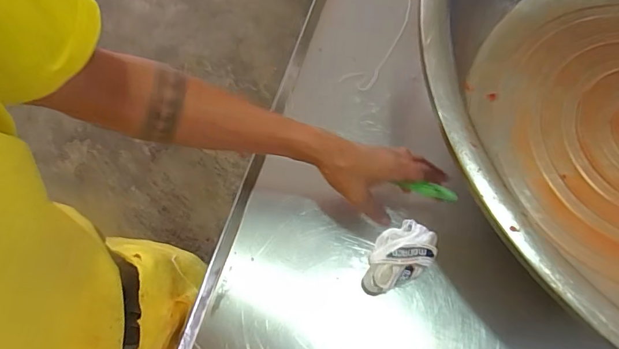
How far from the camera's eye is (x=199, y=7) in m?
1.75

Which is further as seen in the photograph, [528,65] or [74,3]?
[528,65]

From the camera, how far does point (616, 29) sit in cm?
70.0

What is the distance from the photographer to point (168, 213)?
4.683 feet

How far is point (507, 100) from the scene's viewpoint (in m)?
0.67

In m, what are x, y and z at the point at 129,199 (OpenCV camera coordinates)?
(-0.583, 0.079, 1.429)

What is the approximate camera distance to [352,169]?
0.48 metres

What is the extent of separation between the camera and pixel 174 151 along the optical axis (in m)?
1.52

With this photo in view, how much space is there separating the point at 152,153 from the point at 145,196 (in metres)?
0.16

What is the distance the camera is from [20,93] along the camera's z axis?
0.31 metres

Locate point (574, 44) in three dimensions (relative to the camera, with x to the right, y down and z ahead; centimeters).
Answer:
(41.3, -20.2, 68.8)

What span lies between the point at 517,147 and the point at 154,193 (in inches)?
45.04

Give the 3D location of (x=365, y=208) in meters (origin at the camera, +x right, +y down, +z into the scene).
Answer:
(0.066, 0.040, 0.521)

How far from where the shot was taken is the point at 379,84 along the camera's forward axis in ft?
2.27

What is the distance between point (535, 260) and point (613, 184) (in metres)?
0.35

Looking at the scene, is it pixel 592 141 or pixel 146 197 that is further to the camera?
pixel 146 197

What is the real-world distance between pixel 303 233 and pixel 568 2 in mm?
565

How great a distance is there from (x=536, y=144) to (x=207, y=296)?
511 mm

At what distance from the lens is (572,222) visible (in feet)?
2.00

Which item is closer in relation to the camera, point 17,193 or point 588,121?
point 17,193

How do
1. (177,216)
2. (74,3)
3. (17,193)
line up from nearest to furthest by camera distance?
(17,193) → (74,3) → (177,216)

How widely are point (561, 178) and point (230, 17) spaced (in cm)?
145.7

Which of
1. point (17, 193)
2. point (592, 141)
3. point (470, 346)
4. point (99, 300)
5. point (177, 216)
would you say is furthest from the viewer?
point (177, 216)
